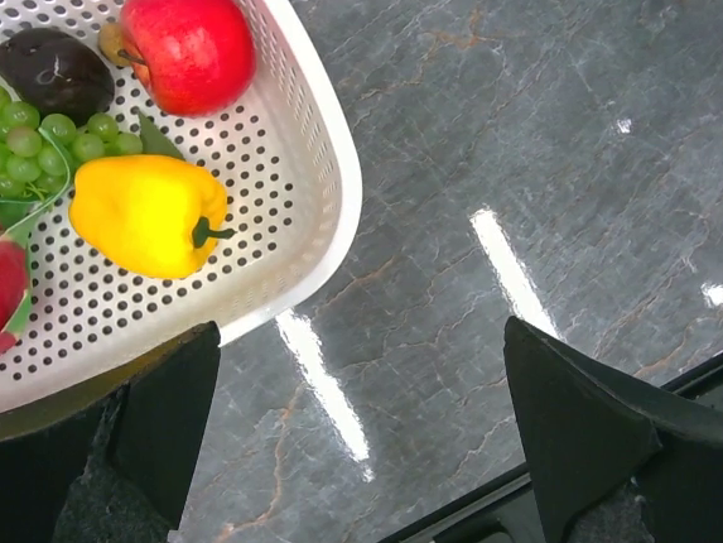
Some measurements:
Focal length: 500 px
which one closer to camera, the red apple at (184,43) or the white perforated basket at (293,179)?
[a] the red apple
[b] the white perforated basket
Answer:
[a]
What's the extra depth of the surface at (379,539) beyond the yellow pepper at (145,215)?
[a] 8.9 centimetres
[b] 18.6 centimetres
[c] 4.3 centimetres
Answer:
[a]
What depth would a depth sensor at the camera report for the dark plum-like fruit at (54,75)?
[a] 9.0 centimetres
[b] 16.1 centimetres
[c] 28.9 centimetres
Answer:
[c]
